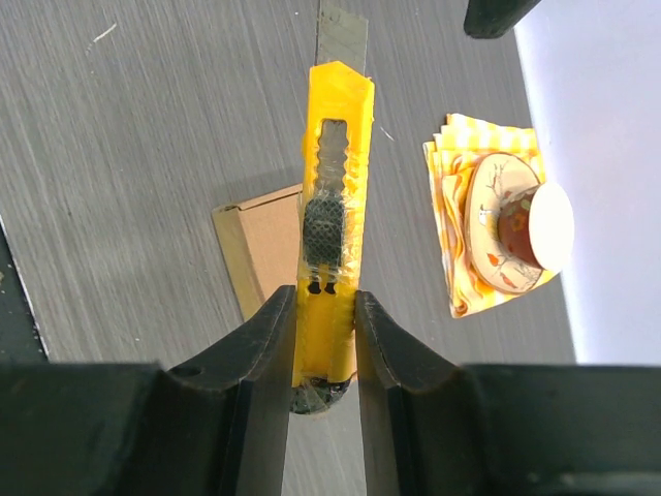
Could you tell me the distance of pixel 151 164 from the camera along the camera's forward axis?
0.33m

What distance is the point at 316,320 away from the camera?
14.1 centimetres

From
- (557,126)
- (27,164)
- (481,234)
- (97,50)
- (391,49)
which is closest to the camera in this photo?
(27,164)

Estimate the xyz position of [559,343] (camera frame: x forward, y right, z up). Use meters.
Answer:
(0.676, 0.383, -0.162)

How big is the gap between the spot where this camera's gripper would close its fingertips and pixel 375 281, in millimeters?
312

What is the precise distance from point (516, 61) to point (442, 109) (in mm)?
215

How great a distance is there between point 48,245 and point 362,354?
0.28m

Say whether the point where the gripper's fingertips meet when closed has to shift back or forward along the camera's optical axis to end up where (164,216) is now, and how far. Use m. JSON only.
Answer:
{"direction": "forward", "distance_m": 0.182}

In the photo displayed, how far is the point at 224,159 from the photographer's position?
36.3 cm

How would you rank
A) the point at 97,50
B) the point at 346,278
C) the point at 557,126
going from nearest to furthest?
the point at 346,278
the point at 97,50
the point at 557,126

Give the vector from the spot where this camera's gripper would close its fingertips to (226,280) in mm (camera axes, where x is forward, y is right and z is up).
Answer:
(210, -91, -11)

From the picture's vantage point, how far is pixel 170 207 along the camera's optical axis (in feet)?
1.10

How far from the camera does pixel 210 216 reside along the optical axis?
1.160 ft

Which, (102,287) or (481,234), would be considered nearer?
(102,287)

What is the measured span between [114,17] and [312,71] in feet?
0.92

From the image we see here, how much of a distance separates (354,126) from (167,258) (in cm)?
25.2

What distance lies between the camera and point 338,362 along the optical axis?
14.1 cm

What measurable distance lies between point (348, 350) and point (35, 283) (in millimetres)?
256

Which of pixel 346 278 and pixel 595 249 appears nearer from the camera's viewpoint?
pixel 346 278

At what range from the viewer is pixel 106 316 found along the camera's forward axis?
305mm

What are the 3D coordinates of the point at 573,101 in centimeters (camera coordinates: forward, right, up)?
(62.9, 38.0, 22.9)

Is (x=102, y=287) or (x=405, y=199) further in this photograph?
(x=405, y=199)

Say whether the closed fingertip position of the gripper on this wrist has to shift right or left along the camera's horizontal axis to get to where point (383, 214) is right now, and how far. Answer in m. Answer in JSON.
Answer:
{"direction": "right", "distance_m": 0.062}

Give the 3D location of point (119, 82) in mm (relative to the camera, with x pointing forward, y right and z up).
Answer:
(316, -168, 131)

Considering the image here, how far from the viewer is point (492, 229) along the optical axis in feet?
1.81

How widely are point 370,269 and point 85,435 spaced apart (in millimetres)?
426

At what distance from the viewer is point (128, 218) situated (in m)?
0.32
